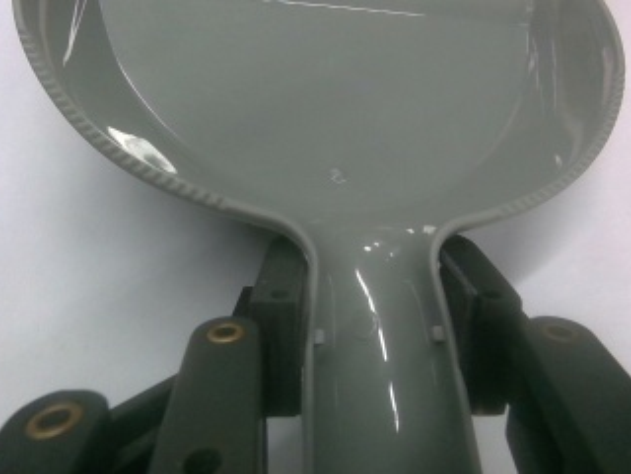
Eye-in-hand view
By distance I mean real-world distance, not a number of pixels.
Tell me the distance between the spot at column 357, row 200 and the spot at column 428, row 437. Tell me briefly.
My estimate is 74 mm.
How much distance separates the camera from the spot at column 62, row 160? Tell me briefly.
Looks like 148 mm.
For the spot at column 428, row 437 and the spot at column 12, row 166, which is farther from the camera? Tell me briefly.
Farther: the spot at column 12, row 166
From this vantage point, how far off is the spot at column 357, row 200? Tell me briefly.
Somewhere near 128 mm.
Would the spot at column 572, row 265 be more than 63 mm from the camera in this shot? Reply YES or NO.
YES
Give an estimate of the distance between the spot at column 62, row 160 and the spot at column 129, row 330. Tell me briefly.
Just about 67 mm.
